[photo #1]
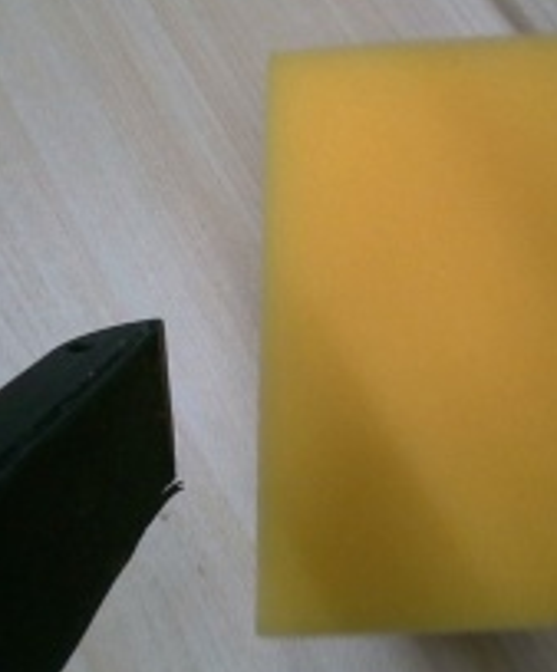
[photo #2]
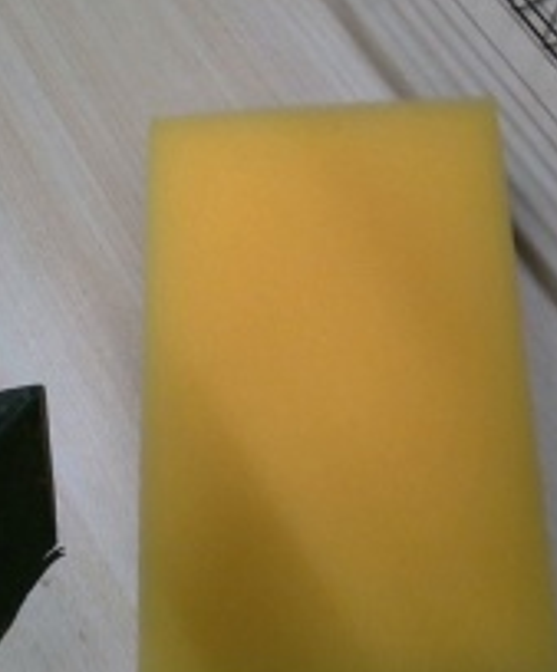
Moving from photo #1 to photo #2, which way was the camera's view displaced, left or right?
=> Right.
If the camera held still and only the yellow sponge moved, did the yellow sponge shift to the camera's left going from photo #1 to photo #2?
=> Yes.
